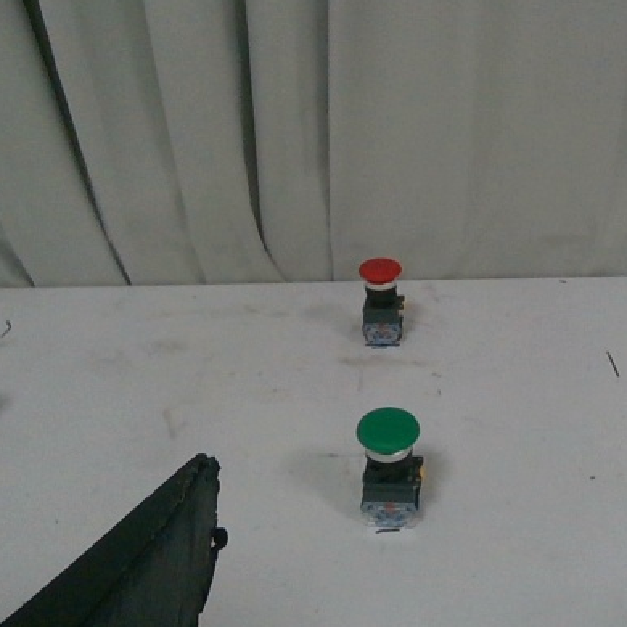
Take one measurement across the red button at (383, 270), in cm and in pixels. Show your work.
Actual span ~ 3.7 cm
Opposite edges: (359, 270), (401, 270)
Apparent span = 401 - 359 = 42 px
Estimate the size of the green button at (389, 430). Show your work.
Actual span ~ 3.7 cm
Opposite edges: (357, 430), (418, 430)
Apparent span = 418 - 357 = 61 px
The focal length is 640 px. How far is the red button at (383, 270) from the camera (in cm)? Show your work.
Distance = focal length * actual span / apparent span = 640 * 3.7 / 42 = 56.4 cm
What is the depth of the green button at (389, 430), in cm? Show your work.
Distance = focal length * actual span / apparent span = 640 * 3.7 / 61 = 38.8 cm
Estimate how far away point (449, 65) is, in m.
0.563
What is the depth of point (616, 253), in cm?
68.8
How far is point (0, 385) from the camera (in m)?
0.567
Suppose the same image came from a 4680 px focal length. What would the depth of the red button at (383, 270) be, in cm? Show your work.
Distance = focal length * actual span / apparent span = 4680 * 3.7 / 42 = 412.3 cm
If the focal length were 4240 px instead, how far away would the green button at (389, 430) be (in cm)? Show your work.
Distance = focal length * actual span / apparent span = 4240 * 3.7 / 61 = 257.2 cm
